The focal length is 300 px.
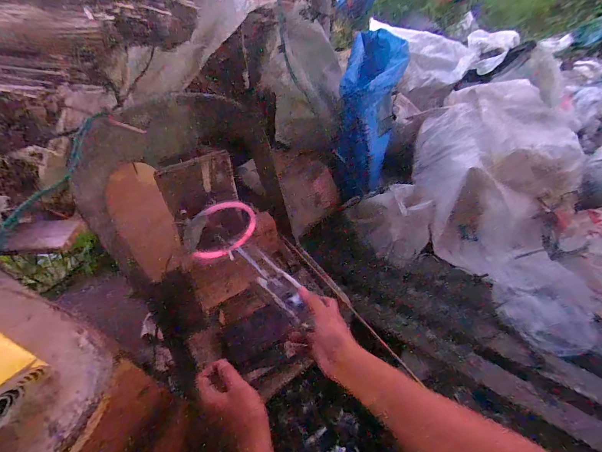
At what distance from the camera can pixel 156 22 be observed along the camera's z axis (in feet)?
2.06

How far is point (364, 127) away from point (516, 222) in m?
0.67

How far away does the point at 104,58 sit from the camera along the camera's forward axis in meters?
0.60

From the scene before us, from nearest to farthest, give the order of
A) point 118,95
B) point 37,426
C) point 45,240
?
point 37,426 → point 45,240 → point 118,95

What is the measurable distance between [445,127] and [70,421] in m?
1.36

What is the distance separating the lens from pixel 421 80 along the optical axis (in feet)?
5.79

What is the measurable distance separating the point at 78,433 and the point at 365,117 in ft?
3.33

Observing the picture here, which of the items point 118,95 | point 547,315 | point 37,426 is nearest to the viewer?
point 37,426

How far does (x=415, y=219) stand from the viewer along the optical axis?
1056 millimetres

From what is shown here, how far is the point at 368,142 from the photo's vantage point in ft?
3.38

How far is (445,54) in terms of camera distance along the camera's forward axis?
1.78 m

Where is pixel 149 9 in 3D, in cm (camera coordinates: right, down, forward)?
(-31.4, -45.0, 61.6)

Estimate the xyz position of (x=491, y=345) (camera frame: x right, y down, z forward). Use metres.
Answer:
(0.609, 0.380, 0.948)

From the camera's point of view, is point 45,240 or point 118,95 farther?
point 118,95

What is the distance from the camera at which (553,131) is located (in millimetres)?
1035

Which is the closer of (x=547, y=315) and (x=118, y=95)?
(x=118, y=95)

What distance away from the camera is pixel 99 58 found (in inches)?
23.46

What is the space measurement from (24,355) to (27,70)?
1.827ft

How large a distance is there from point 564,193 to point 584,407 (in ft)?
2.20

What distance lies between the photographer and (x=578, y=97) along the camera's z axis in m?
1.70

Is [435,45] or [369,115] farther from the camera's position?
[435,45]

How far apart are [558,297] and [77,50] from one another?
56.53 inches

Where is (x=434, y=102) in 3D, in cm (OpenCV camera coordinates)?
(79.8, -73.6, 177.4)
